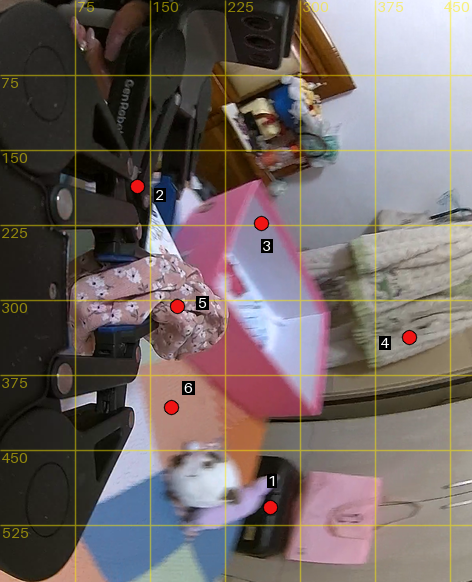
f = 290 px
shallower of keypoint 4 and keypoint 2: keypoint 2
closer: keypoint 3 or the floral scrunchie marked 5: floral scrunchie marked 5
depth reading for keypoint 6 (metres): 0.316
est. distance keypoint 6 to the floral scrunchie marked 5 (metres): 0.233
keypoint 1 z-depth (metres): 0.718
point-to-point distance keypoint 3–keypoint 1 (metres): 0.810
